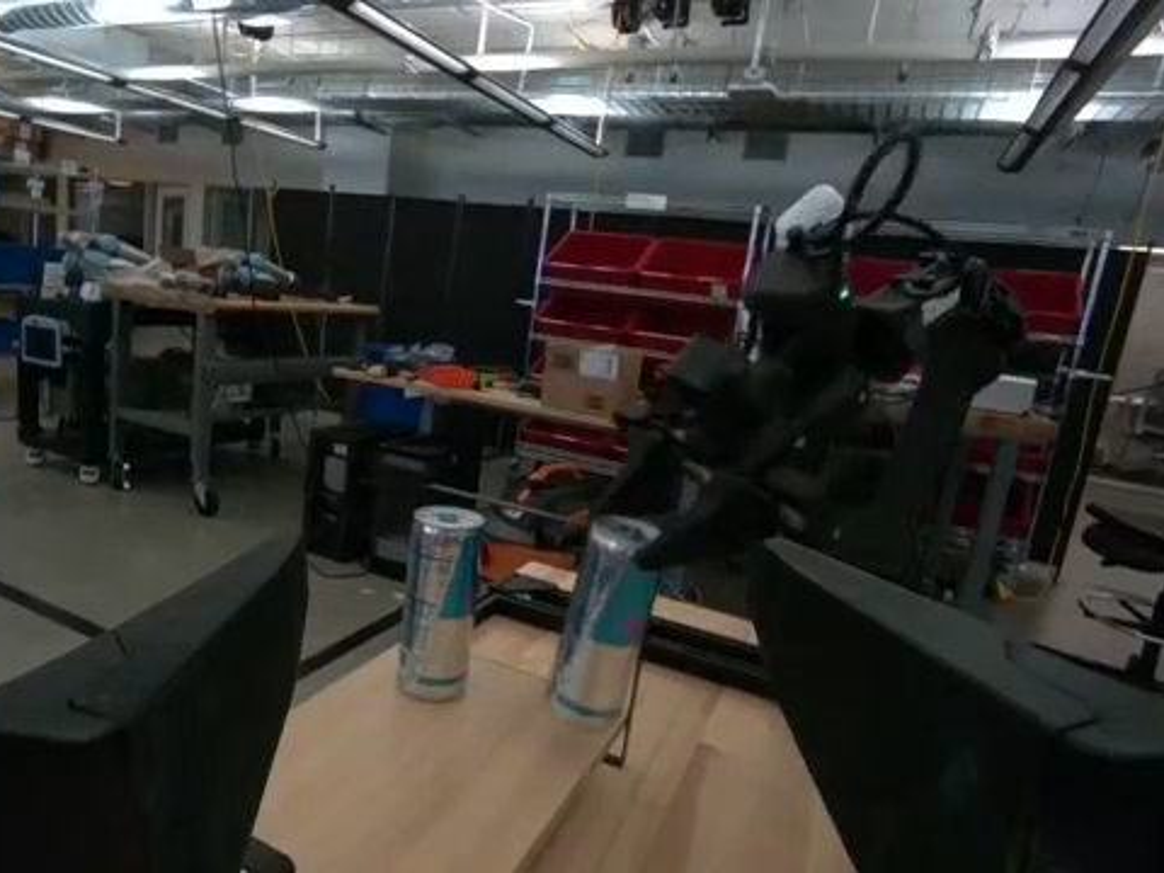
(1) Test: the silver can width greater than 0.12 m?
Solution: No.
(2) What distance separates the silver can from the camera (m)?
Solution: 0.517 m.
